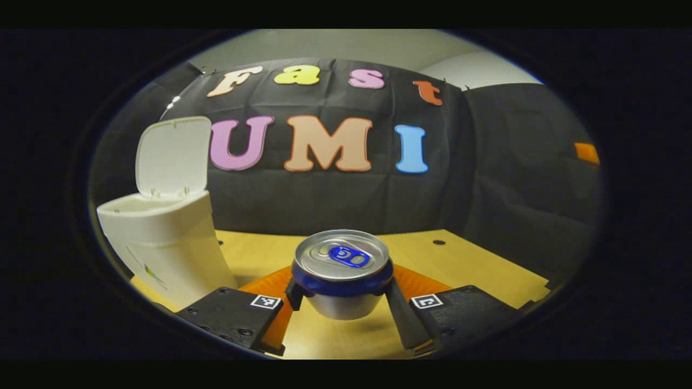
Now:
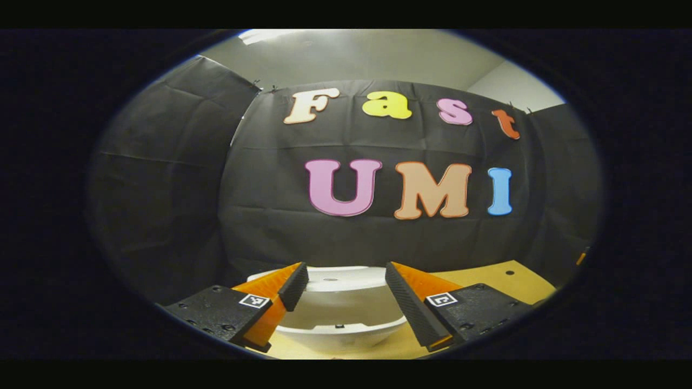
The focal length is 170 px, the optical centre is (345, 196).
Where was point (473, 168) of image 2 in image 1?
[375, 122]
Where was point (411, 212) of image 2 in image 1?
[302, 163]
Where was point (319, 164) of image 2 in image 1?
[222, 124]
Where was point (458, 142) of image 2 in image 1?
[361, 100]
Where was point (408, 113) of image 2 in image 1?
[316, 80]
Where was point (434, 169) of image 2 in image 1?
[328, 122]
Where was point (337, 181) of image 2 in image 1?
[233, 137]
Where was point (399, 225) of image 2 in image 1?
[293, 178]
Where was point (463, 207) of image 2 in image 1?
[363, 160]
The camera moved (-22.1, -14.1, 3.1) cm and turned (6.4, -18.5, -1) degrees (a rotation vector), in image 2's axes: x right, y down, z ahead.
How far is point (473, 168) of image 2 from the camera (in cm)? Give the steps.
Match in image 1: (375, 122)
Lens distortion: too large to triangulate
Depth ≈ 59.1 cm
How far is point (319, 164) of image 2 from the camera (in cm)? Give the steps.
Match in image 1: (222, 124)
Lens distortion: too large to triangulate
Depth ≈ 71.7 cm
